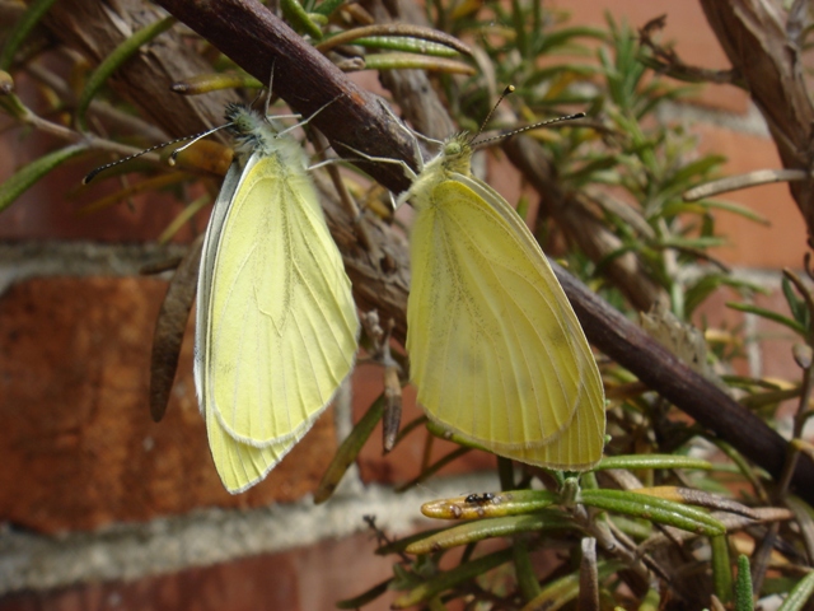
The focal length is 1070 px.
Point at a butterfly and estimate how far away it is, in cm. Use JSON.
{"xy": [267, 307], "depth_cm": 8.2}
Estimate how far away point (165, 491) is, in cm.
10.0
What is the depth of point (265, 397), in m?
0.08
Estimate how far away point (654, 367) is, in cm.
7.0
